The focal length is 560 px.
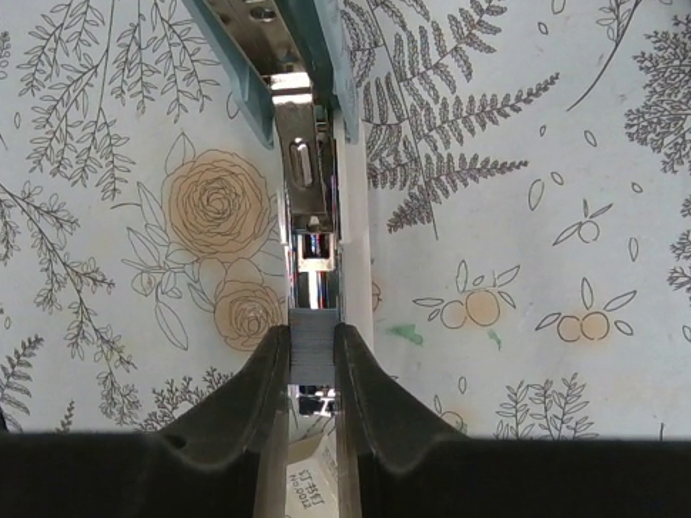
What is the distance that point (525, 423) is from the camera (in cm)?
19.5

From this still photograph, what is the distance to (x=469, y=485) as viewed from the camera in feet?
0.107

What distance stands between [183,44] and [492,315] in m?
0.141

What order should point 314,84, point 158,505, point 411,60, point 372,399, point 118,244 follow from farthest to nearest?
point 118,244
point 411,60
point 314,84
point 372,399
point 158,505

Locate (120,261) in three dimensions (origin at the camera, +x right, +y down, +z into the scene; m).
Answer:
(-0.084, 0.001, 0.206)

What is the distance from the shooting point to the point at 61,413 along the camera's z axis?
21.9cm

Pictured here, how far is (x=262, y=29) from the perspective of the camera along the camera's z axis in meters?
0.112

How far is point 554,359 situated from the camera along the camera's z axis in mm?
191

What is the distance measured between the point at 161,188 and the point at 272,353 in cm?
10.7

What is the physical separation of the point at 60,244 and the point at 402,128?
134mm

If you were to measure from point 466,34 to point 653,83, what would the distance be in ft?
0.192

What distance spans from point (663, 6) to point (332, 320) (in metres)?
0.136

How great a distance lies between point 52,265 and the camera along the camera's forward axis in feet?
0.687

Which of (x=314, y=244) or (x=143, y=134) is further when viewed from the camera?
(x=143, y=134)

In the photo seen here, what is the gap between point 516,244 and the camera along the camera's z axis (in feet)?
0.613

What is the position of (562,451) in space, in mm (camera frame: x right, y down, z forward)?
(13, 12, 34)

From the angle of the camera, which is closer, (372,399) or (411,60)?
(372,399)

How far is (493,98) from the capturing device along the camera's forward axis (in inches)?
7.13

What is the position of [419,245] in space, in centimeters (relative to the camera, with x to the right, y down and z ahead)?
(2.5, -0.5, 19.1)

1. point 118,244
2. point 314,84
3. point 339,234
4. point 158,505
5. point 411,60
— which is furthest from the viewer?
point 118,244

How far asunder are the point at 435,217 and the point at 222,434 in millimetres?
128

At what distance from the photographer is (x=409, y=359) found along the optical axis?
0.197 meters

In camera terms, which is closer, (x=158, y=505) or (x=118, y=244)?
(x=158, y=505)
